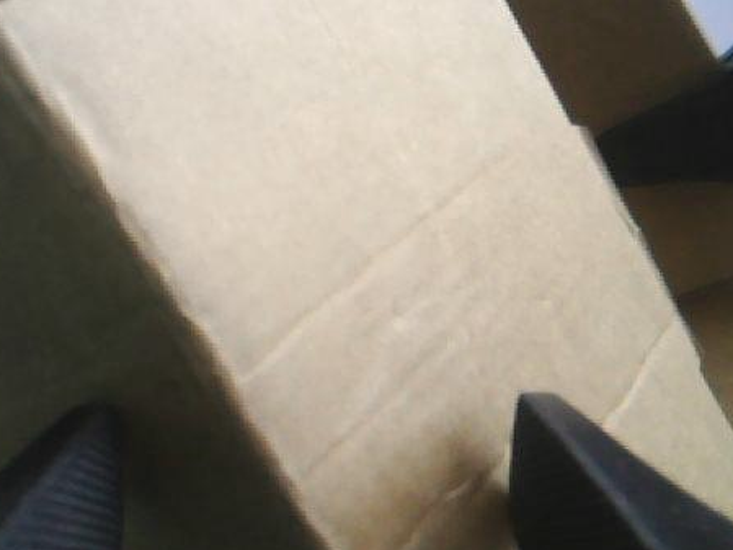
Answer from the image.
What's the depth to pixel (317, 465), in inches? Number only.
4.3
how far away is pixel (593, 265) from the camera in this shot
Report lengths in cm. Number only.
18.6
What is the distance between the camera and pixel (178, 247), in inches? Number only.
4.1
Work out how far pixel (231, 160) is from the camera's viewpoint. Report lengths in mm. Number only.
115
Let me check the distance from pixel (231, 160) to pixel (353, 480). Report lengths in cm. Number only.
4.8
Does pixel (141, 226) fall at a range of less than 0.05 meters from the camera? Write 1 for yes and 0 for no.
0
